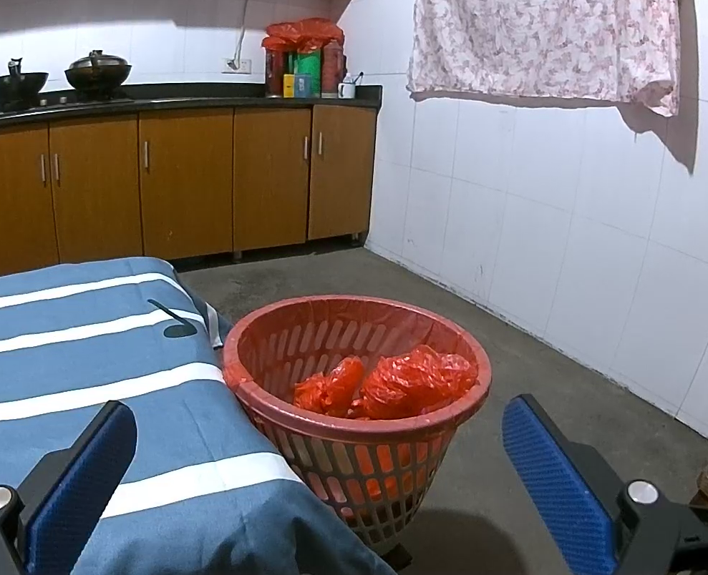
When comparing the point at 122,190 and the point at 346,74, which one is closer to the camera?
the point at 122,190

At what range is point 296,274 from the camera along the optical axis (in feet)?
6.34

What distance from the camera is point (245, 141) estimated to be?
5.834 feet

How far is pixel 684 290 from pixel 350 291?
4.136ft

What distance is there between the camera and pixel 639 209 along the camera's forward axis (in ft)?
3.62

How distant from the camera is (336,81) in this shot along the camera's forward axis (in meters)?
2.16

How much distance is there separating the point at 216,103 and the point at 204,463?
169.0 centimetres

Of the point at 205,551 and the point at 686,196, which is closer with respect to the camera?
the point at 205,551

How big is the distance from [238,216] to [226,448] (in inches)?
67.15

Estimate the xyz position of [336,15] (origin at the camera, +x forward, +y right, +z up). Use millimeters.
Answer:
(2193, -78, 1561)

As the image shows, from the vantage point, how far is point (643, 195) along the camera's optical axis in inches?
42.49

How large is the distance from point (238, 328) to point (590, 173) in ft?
4.03

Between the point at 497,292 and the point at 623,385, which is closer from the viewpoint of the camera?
the point at 623,385

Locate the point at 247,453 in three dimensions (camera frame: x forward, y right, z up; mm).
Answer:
(294, -75, -120)

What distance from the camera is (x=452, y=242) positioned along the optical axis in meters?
1.82

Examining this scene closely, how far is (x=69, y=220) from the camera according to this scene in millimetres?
1473

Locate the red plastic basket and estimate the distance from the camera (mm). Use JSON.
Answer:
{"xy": [357, 448], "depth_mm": 353}

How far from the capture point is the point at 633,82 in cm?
95.6
